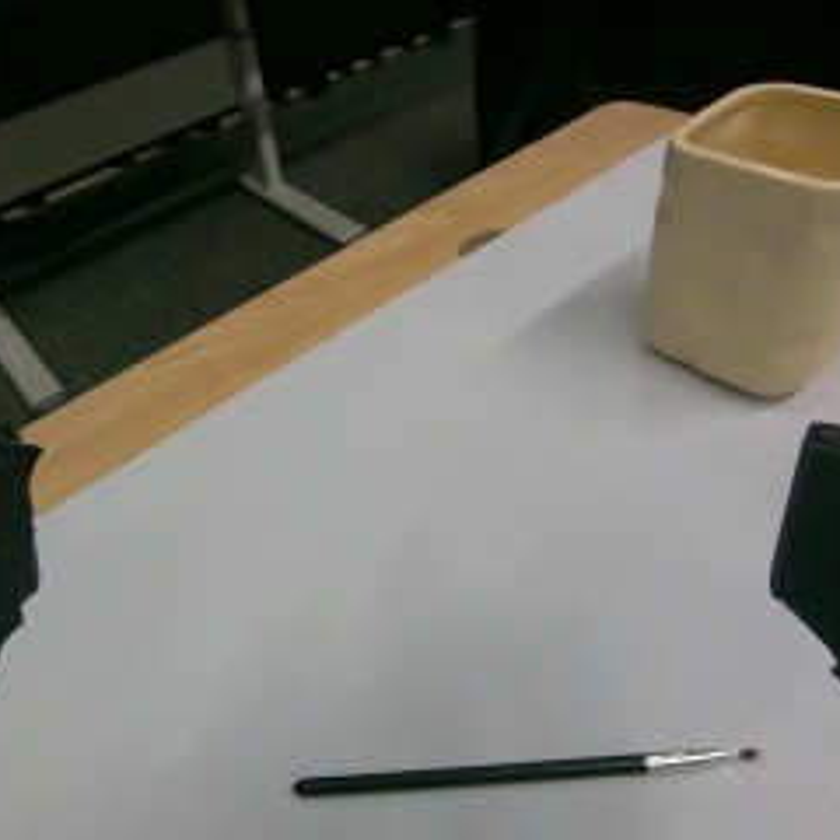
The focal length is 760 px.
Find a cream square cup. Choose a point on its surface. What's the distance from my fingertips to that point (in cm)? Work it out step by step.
Where the fingertips would meet: at (397, 471), depth ~ 11.4 cm
Cream square cup: at (782, 285), depth ~ 30.8 cm
Forward = object depth - fingertip depth = 30.8 - 11.4 = 19.4 cm
Right of the fingertips ~ 17.4 cm
Down from the fingertips ~ -6.3 cm
Total distance = sqrt(forward**2 + right**2 + down**2) = sqrt(19.4**2 + 17.4**2 + (-6.3)**2) = 26.8 cm
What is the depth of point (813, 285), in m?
0.303
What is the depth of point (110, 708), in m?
0.288
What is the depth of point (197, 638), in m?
0.305
